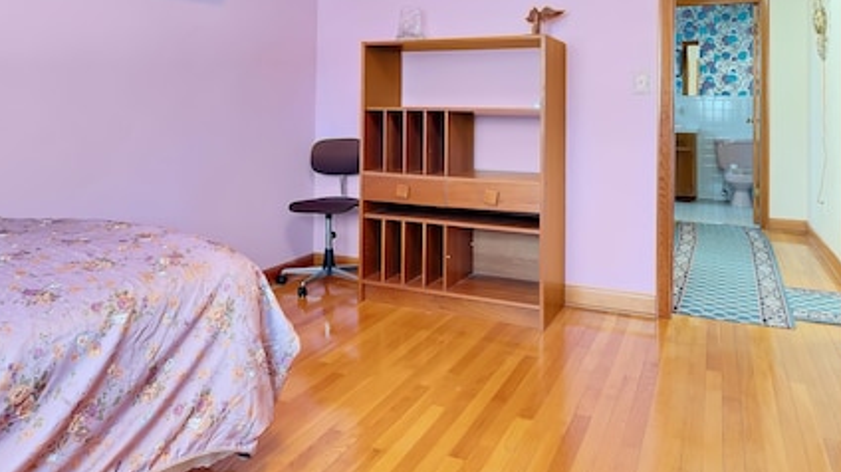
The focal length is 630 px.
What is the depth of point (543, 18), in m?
3.37
